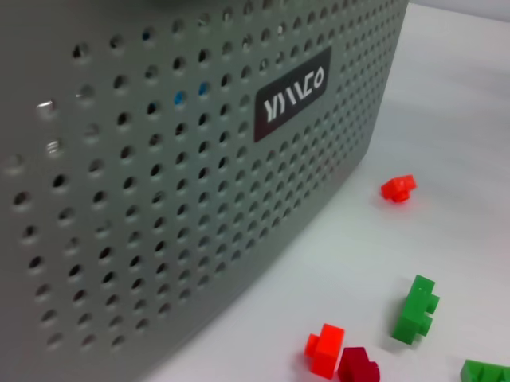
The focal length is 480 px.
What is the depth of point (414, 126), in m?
0.422
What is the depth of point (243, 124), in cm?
17.4
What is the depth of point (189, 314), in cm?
20.0
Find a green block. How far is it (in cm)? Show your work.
Location: (413, 322)
Edges: (405, 343), (431, 280)
Apparent size = √((431 − 405)² + (343 − 280)²) = 68 px
Physical size ≈ 3.4 cm
Distance from the camera = focal length × physical size ÷ apparent size = 480 × 3.4 ÷ 68 = 24.0 cm
